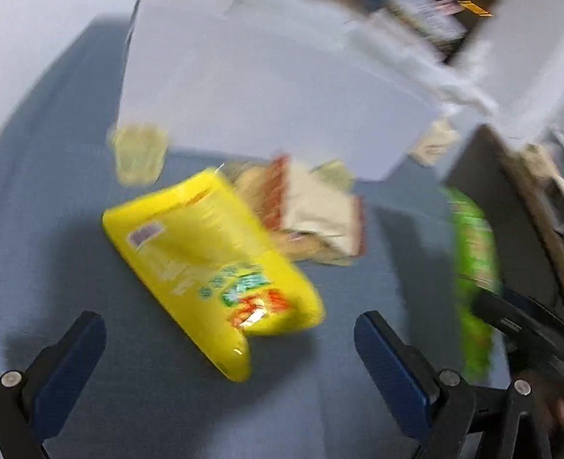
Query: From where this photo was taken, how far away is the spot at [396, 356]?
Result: approx. 3.2 inches
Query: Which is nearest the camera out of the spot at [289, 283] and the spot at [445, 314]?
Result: the spot at [289, 283]
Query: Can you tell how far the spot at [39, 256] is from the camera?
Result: approx. 5.0 inches
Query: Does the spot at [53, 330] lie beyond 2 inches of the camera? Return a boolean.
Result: true
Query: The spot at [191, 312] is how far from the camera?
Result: approx. 5.6 inches
